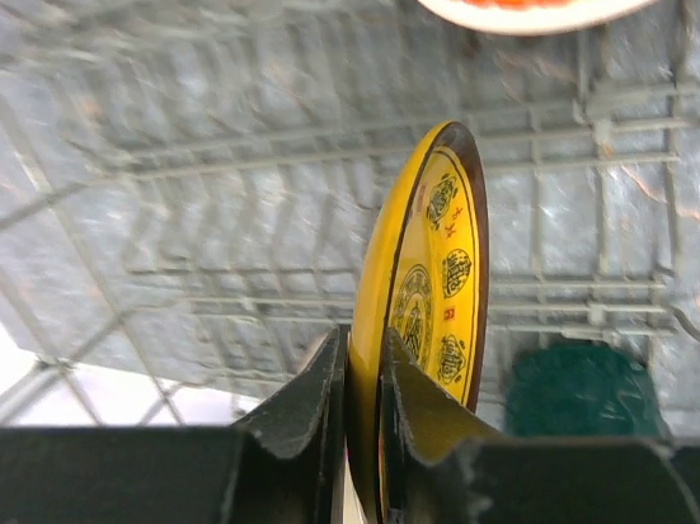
Prompt: Distance of the point at (x=654, y=53) from the lens in mm? Tell me briefly.
Response: 203 mm, roughly.

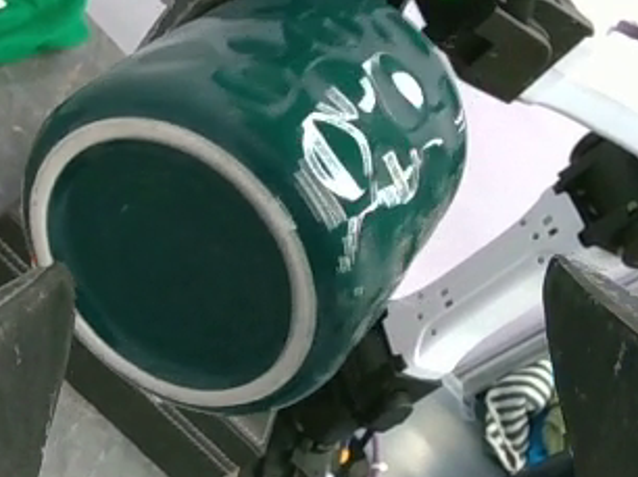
Prompt: Distance of the point at (x=107, y=330) from the lens in mm? Tell me briefly.
Response: 182 mm, roughly.

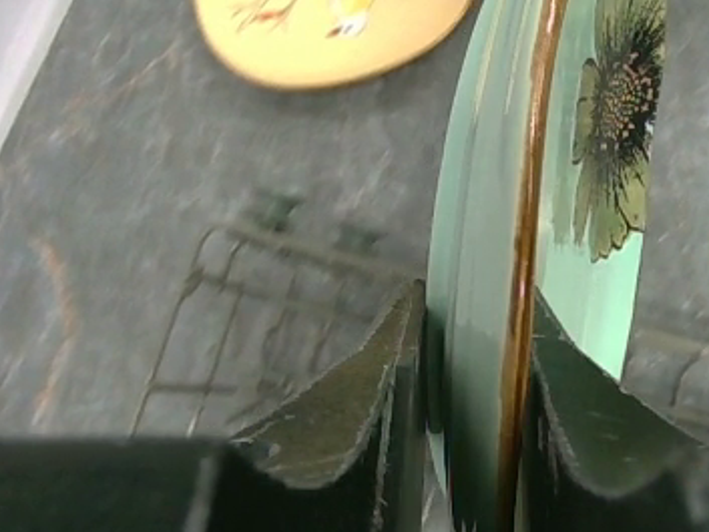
Prompt: Distance of the point at (x=519, y=286) from the lens in mm? Tell me briefly.
Response: 102 mm, roughly.

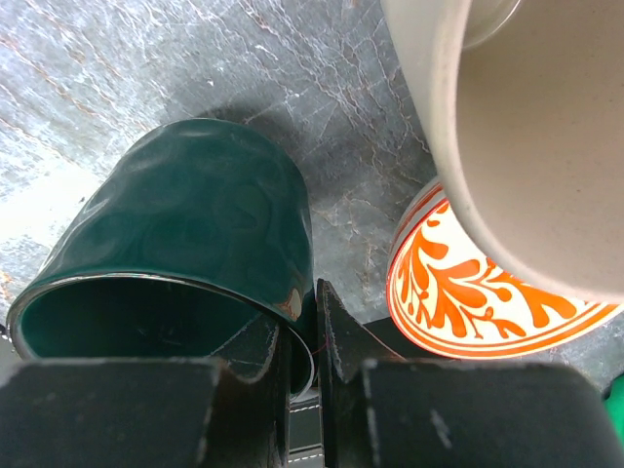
Prompt: Distance of the point at (x=529, y=211) from the lens in mm? Tell me briefly.
Response: 71 mm, roughly.

